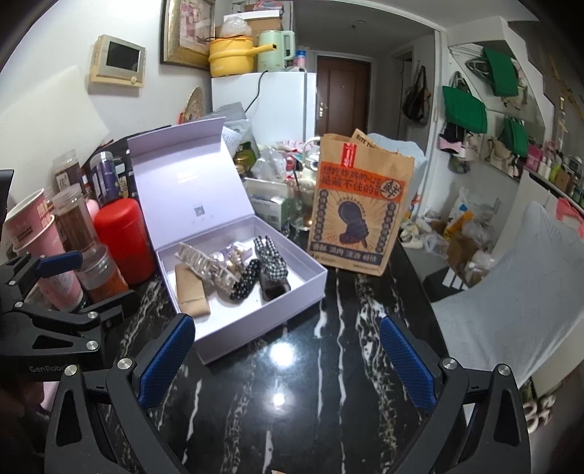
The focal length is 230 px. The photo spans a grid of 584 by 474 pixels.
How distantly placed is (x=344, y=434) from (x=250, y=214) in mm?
430

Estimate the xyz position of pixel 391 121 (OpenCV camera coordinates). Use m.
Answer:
(1.493, -1.837, 2.619)

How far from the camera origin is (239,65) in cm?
76.4

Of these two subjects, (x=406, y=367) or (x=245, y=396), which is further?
(x=245, y=396)

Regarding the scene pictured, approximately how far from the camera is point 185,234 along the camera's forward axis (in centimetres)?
40.0

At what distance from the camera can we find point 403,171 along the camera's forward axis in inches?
11.40

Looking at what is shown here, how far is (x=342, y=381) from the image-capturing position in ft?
0.81

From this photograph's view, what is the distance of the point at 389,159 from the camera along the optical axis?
0.939 ft

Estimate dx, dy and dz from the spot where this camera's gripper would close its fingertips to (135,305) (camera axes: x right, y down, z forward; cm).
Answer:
(-11.2, 0.4, 0.4)

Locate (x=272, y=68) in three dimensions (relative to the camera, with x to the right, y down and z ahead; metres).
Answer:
(-0.073, -0.856, 0.809)

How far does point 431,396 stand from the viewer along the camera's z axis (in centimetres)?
5.5

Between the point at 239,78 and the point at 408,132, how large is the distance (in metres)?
2.00

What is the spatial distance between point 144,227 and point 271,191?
0.958ft

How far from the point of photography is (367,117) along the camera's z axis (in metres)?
3.18

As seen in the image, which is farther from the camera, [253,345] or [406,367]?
[253,345]

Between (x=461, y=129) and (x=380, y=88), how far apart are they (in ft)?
6.81

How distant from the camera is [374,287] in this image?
38.5 centimetres

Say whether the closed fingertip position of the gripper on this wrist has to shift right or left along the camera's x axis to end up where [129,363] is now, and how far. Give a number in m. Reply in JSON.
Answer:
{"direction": "left", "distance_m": 0.062}

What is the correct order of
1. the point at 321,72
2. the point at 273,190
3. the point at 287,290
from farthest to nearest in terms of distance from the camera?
the point at 321,72
the point at 273,190
the point at 287,290

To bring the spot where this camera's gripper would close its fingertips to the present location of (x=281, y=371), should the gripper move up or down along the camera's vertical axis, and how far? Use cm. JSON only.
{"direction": "down", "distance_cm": 12.3}

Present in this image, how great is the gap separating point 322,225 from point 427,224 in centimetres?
190.3

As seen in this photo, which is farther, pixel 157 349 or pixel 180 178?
pixel 180 178

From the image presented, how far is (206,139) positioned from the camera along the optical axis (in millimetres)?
454

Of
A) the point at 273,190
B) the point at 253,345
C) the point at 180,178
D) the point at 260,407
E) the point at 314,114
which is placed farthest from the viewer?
the point at 314,114

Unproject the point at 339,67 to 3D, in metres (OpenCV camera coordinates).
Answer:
(0.863, -3.001, 2.734)

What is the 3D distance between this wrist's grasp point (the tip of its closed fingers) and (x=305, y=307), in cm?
22.6

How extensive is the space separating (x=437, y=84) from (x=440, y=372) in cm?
208.1
